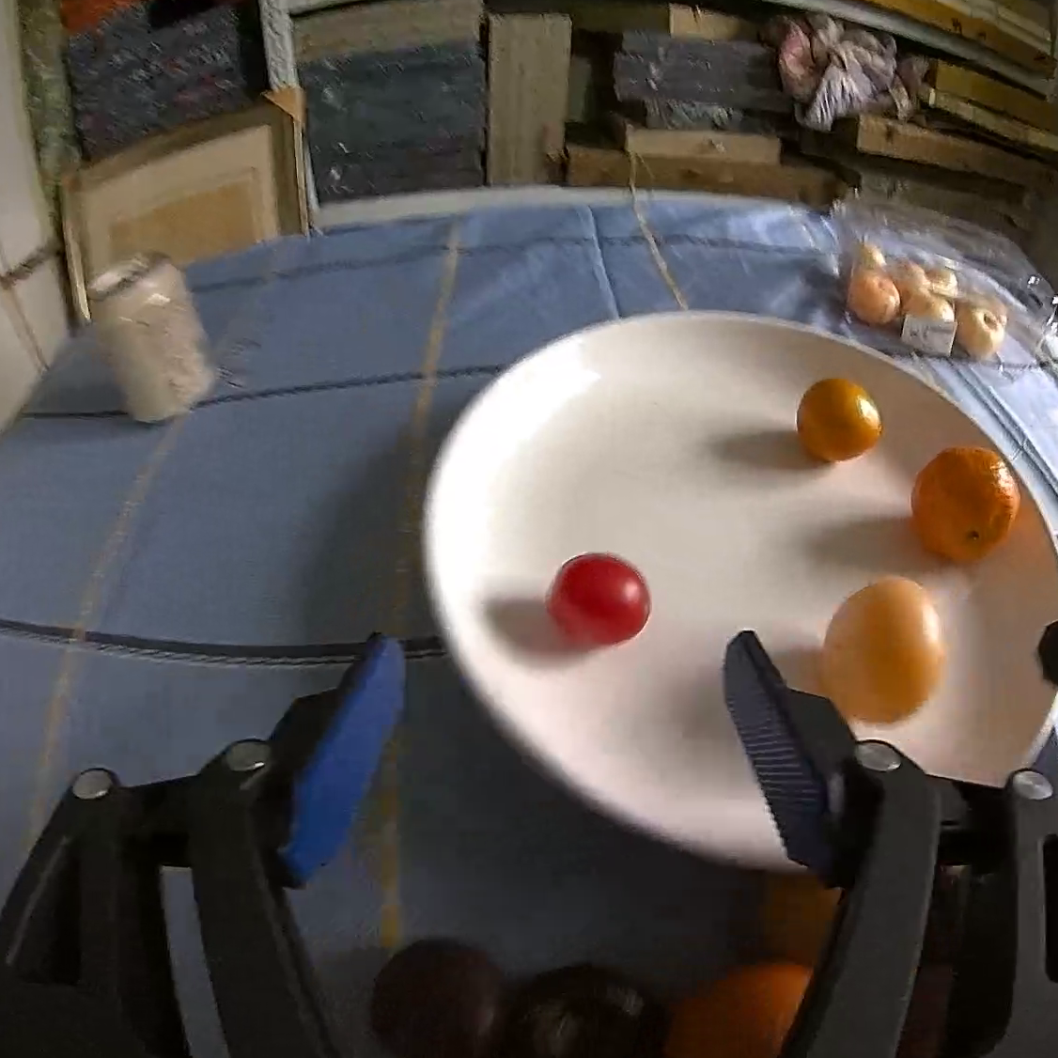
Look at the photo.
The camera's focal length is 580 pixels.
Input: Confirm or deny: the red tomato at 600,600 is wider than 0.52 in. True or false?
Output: True.
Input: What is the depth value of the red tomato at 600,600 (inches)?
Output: 6.7 in.
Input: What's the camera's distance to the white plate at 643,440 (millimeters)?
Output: 259 mm.
